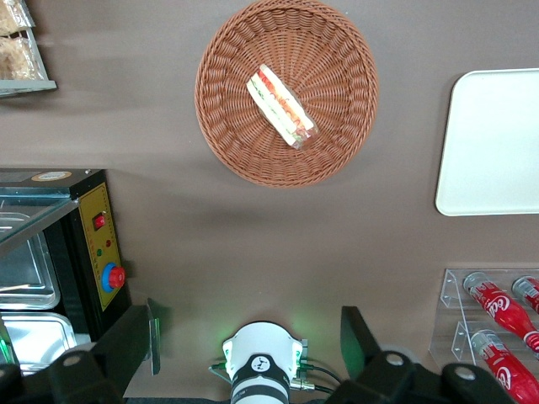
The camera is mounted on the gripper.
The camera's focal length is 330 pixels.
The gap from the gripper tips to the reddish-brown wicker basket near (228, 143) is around 0.45 meters.
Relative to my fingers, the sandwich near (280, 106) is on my right.
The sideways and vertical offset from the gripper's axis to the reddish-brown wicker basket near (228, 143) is 0.06 meters left and 0.09 meters up.
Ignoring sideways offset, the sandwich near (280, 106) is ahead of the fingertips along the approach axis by 0.35 meters.
